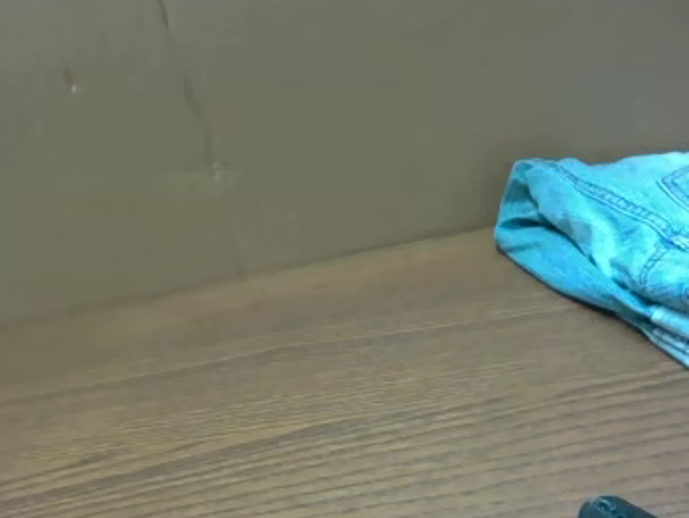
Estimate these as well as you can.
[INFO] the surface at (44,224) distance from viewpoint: 61.7 cm
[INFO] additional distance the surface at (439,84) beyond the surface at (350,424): 17.1 cm
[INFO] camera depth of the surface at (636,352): 41.7 cm
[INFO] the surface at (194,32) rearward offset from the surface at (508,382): 12.8 cm
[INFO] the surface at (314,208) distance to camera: 62.3 cm
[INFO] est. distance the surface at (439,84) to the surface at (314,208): 15.8 cm
